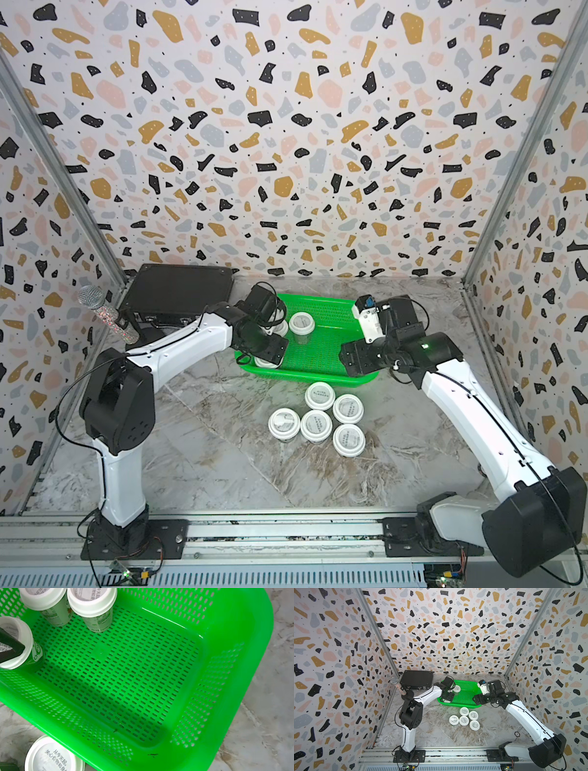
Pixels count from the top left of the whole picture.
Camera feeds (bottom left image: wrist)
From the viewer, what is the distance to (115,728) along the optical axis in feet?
0.97

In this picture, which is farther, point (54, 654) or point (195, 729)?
point (54, 654)

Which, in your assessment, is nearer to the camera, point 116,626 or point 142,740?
point 142,740

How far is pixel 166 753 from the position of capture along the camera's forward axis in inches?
10.13

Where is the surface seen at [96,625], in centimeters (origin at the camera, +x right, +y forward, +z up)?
(-8.1, 30.9, 7.9)

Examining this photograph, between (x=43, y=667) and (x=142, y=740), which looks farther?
(x=43, y=667)

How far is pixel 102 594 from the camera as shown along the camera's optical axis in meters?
0.27

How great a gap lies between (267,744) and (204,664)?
13.4 centimetres

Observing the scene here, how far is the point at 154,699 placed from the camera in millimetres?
314

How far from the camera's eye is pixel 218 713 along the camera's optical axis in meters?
0.22

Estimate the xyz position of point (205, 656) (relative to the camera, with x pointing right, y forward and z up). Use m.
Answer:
(0.085, 0.334, 0.032)

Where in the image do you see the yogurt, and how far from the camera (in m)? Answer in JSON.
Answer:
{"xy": [54, 766], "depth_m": 0.219}

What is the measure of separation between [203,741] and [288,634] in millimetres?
243

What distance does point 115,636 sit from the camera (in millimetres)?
337

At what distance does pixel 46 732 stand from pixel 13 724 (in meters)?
0.14

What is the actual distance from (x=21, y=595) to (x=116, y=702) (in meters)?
0.20

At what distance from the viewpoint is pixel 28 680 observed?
293 millimetres

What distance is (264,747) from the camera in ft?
1.01
